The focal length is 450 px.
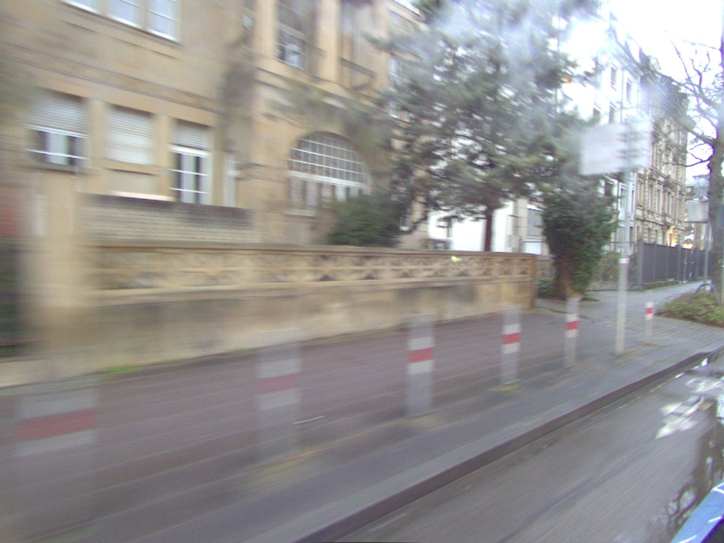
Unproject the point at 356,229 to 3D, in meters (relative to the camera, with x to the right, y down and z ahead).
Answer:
(-0.12, -1.01, 11.17)

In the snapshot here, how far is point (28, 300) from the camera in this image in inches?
182

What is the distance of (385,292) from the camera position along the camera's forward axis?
7.73m

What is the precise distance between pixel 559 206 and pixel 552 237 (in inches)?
36.8

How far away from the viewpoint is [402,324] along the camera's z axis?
26.6ft

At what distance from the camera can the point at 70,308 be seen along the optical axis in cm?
451

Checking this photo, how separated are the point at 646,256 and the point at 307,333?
1816cm

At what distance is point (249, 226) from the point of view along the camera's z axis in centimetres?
1036

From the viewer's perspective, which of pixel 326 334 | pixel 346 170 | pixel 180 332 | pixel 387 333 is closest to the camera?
pixel 180 332

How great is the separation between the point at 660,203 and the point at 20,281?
49.4 m

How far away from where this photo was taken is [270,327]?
6.19 metres

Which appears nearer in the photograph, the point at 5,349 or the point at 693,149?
the point at 5,349

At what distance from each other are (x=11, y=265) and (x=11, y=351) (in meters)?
0.79

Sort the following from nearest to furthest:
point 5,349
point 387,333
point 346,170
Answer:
point 5,349 → point 387,333 → point 346,170

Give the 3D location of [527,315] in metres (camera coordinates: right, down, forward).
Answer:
(3.75, 0.95, 10.14)

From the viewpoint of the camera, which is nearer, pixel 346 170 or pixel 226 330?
pixel 226 330

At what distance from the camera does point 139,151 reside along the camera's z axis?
1064cm

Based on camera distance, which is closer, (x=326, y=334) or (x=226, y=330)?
(x=226, y=330)

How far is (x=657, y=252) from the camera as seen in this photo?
2062 cm

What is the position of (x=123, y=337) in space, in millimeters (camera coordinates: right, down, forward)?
(-2577, 689, 4894)

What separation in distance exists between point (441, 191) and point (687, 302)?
7.23 meters

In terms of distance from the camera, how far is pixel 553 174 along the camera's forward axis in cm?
1100

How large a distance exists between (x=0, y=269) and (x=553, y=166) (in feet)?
31.5
